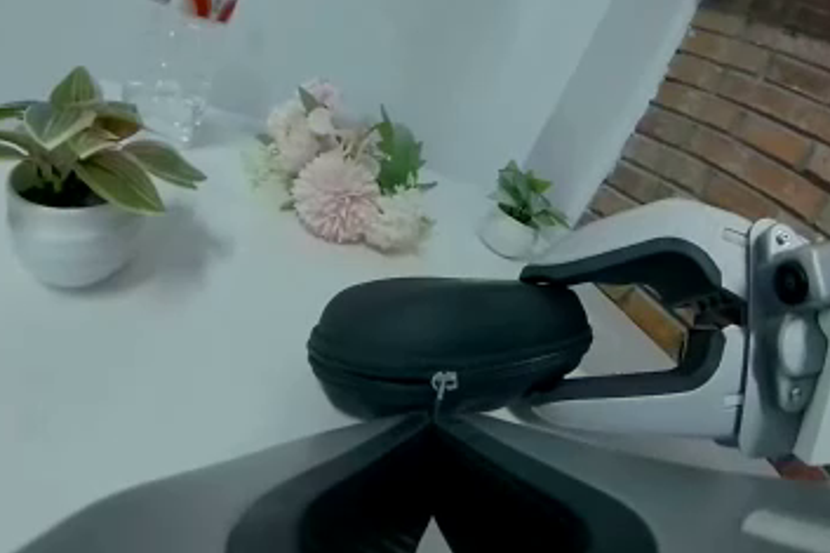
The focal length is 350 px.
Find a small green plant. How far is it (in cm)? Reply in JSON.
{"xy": [520, 198], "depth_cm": 34.2}
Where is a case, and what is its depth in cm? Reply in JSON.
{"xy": [396, 344], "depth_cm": 12.5}
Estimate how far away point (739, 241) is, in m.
0.13
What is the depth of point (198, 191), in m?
0.22
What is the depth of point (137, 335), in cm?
11.7
